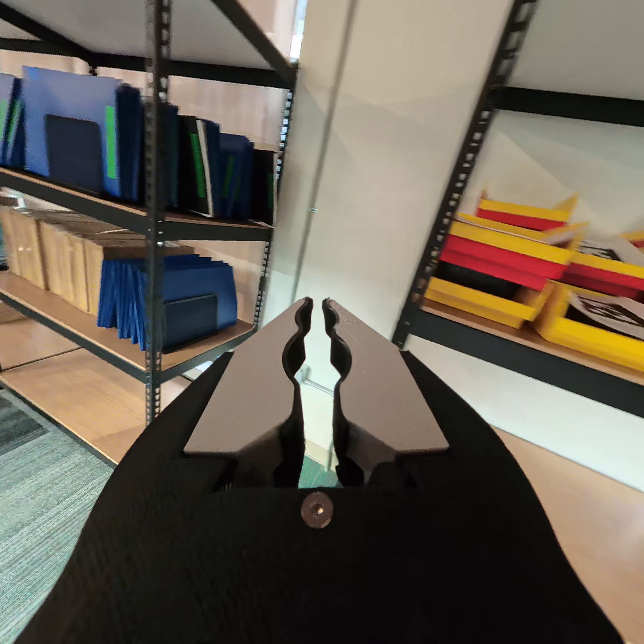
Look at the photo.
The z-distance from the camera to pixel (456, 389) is 1.159 m.
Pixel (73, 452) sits 1.277 m from the camera.
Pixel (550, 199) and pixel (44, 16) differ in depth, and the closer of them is pixel (550, 199).
